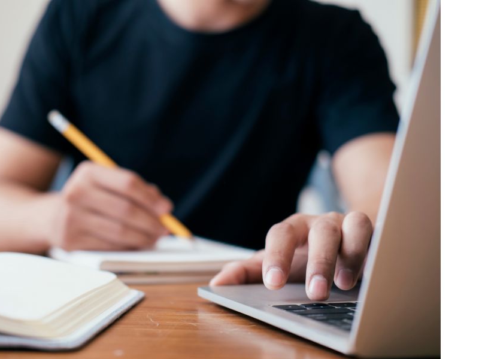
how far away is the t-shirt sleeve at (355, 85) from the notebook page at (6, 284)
roughly 0.83 m

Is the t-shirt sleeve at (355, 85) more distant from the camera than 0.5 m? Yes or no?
yes

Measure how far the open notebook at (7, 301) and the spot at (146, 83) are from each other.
roughly 0.85 m

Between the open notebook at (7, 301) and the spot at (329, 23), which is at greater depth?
The spot at (329, 23).

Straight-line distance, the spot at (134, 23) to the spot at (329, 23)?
They're about 0.33 m apart.

